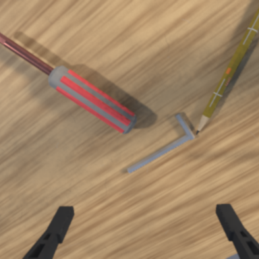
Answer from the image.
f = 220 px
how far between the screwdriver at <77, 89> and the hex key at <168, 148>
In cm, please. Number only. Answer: 9.7
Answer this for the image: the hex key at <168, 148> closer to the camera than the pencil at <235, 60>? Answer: No
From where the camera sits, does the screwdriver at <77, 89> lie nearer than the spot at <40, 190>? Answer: Yes
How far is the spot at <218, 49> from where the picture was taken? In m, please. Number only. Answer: 0.175
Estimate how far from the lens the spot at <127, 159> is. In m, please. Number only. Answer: 0.218
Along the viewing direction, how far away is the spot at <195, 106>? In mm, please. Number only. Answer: 193
